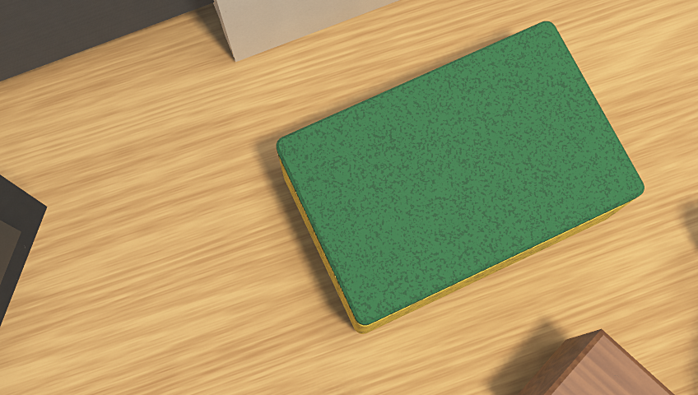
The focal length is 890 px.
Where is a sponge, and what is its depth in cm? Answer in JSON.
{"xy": [456, 174], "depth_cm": 28.8}
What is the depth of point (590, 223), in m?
0.305
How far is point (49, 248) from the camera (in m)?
0.323
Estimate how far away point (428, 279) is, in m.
0.280
